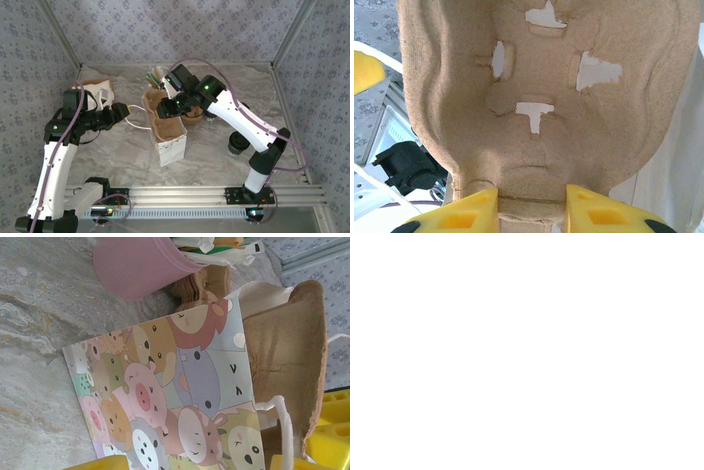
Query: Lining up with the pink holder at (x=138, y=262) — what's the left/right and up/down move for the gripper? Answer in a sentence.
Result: The in-plane displacement between the gripper axis and the pink holder at (x=138, y=262) amounts to 7.8 cm to the left and 7.4 cm up.
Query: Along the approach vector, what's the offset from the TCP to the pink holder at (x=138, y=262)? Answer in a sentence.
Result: In the pointing direction, the distance still to close between the jaws and the pink holder at (x=138, y=262) is 26.8 cm.
